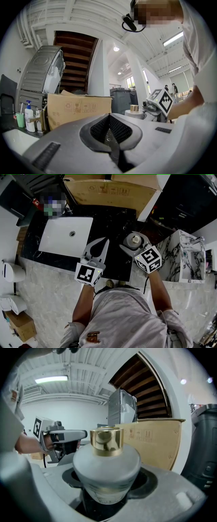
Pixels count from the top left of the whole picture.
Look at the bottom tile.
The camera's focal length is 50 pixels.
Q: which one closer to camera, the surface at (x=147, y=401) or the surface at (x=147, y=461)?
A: The surface at (x=147, y=461).
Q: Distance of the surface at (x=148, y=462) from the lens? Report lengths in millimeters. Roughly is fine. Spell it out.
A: Two hundred forty-four millimetres.
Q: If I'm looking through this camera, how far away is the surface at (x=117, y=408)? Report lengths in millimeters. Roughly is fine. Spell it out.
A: Nine hundred ninety-five millimetres.
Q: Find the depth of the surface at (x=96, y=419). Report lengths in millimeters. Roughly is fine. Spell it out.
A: Two thousand eight hundred seventeen millimetres.
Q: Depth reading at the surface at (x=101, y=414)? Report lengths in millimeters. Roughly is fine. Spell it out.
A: Two thousand nine hundred forty-five millimetres.
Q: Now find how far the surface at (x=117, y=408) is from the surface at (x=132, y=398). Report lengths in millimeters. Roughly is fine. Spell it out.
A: Five hundred ninety millimetres.
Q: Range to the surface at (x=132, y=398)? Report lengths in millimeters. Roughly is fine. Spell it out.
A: One thousand ninety-six millimetres.
